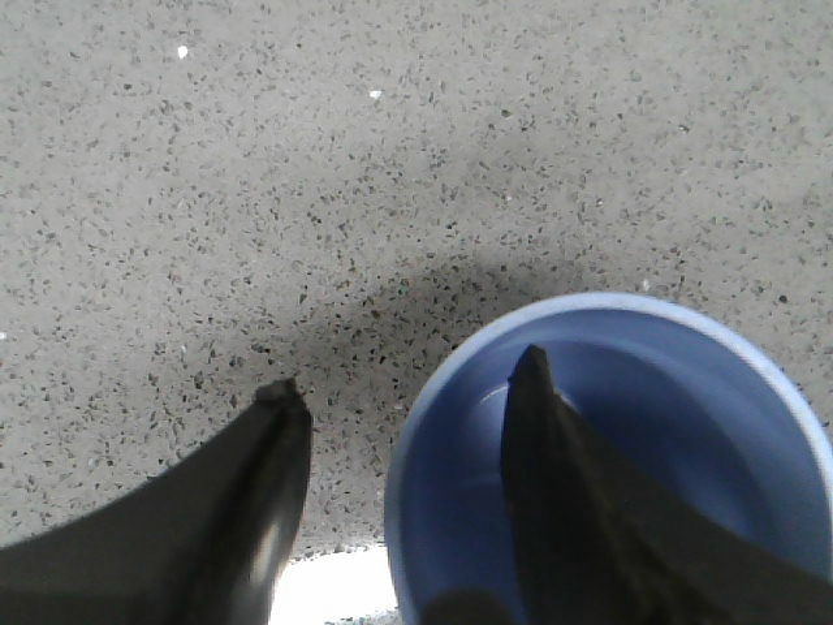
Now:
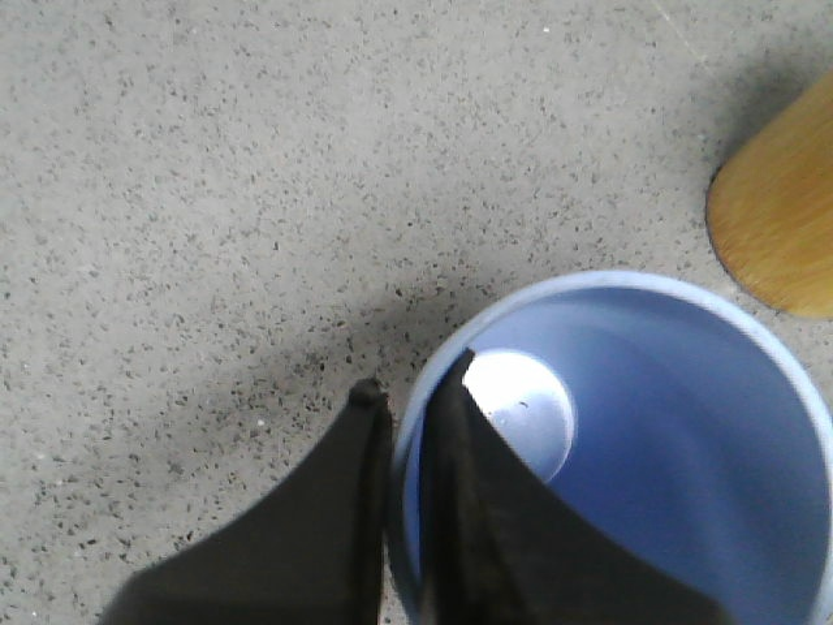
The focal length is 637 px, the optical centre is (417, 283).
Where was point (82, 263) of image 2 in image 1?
[673, 114]
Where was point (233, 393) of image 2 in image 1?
[813, 301]
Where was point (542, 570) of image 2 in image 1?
on the gripper
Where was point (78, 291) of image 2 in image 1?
[665, 142]
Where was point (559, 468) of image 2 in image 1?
out of view
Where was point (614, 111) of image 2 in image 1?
out of view
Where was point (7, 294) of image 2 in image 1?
[591, 124]
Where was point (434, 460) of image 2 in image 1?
on the gripper
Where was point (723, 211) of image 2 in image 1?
out of view
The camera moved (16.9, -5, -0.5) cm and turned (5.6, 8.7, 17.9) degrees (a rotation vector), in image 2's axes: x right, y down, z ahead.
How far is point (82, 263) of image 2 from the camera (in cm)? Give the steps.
In image 1: (673, 114)
Lens distortion: small
Without the rotation = (673, 114) rotated by (-5.6, -8.7, -17.9) degrees = (513, 133)
Disparity in x = 513 - 82 = 431 px
Pixels from centre = 513 - 417 = 96 px
Depth = (focal length · move right - pixels from centre · move ahead) / disparity = (637 · 16.9 - 96 · (-0.5)) / 431 = (10765.3 - (-48)) / 431 = 10813.3 / 431 = 25.1 cm
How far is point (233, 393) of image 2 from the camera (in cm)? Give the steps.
In image 1: (813, 301)
Lens distortion: small
Without the rotation = (813, 301) rotated by (-5.6, -8.7, -17.9) degrees = (687, 260)
Disparity in x = 687 - 233 = 454 px
Pixels from centre = 687 - 417 = 270 px
Depth = (focal length · move right - pixels from centre · move ahead) / disparity = (637 · 16.9 - 270 · (-0.5)) / 454 = (10765.3 - (-135)) / 454 = 10900.3 / 454 = 24.0 cm
